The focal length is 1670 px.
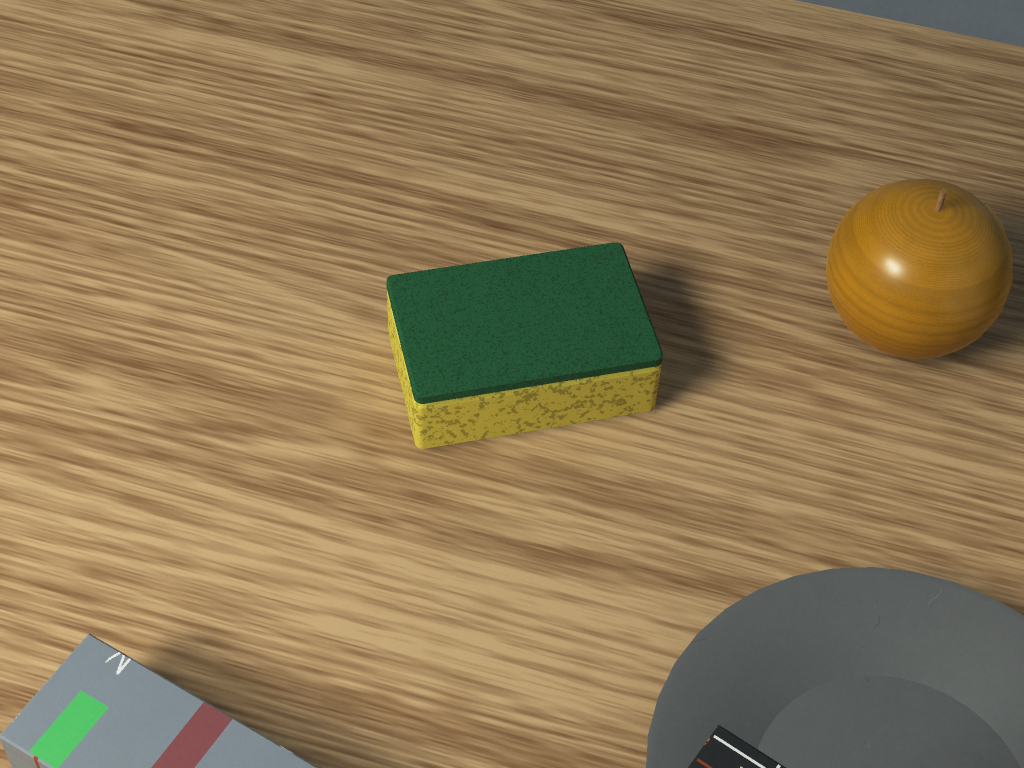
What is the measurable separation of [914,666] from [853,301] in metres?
0.152

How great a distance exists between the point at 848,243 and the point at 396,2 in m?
0.289

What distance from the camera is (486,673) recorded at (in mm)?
603

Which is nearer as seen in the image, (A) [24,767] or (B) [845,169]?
(A) [24,767]

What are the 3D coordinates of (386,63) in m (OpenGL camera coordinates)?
(-0.061, 0.156, -0.810)

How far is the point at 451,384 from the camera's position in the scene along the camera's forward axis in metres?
0.640

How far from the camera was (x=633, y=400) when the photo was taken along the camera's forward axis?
2.197ft

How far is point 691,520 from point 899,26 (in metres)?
0.327

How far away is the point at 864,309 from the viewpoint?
66.8cm

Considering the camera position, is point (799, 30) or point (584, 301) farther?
point (799, 30)

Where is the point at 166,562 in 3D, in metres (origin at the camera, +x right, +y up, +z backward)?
(-0.130, -0.067, -0.628)

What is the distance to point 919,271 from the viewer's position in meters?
0.652

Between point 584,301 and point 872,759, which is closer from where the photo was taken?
point 872,759

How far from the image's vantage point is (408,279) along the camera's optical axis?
673mm

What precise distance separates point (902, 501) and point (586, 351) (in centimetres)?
13.8

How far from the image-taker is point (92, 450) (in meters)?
0.659

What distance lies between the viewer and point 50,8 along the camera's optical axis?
82.8 centimetres
